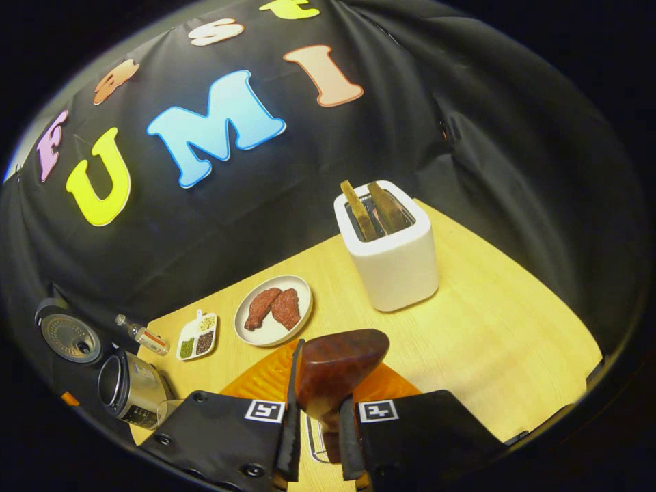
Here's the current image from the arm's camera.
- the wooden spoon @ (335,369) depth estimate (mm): 63
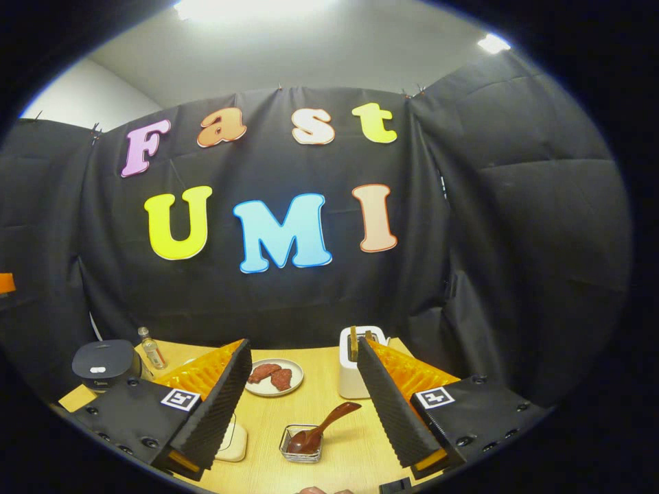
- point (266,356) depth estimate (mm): 701
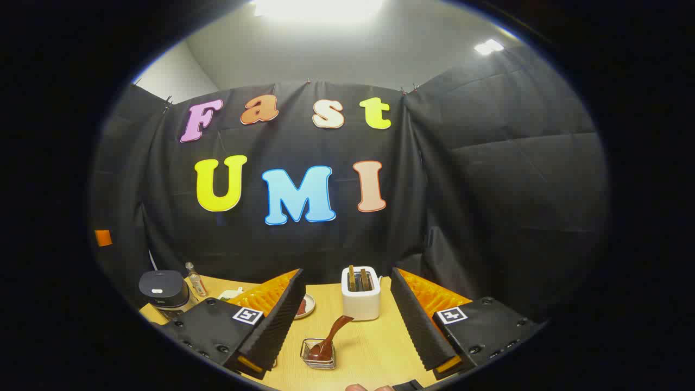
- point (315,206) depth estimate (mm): 889
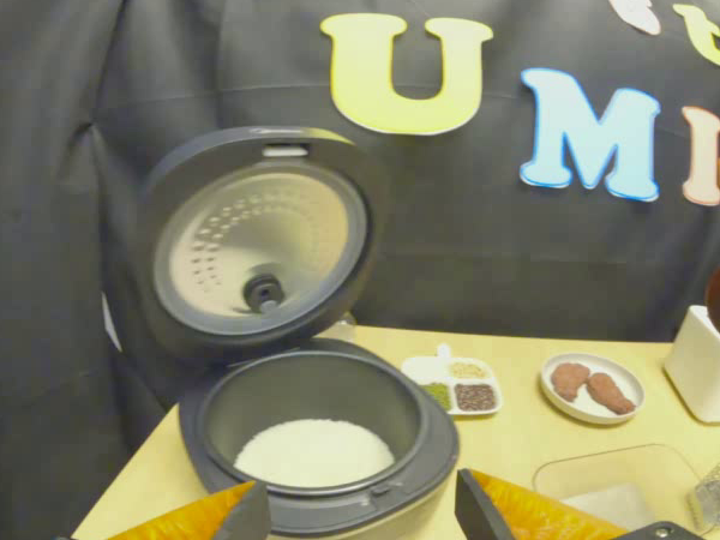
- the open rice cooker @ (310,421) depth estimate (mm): 445
